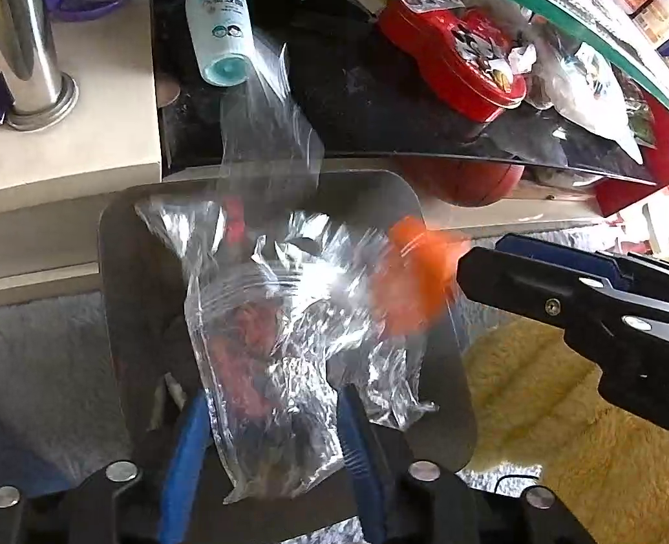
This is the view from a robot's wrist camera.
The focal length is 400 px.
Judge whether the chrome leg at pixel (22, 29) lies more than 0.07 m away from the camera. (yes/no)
yes
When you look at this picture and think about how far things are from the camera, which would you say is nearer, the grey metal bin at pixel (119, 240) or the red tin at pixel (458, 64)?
grey metal bin
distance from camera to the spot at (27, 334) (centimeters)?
31.9
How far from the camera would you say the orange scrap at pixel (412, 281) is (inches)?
6.6
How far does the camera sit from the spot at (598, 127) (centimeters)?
39.4
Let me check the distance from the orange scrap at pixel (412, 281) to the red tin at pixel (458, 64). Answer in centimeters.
23.9
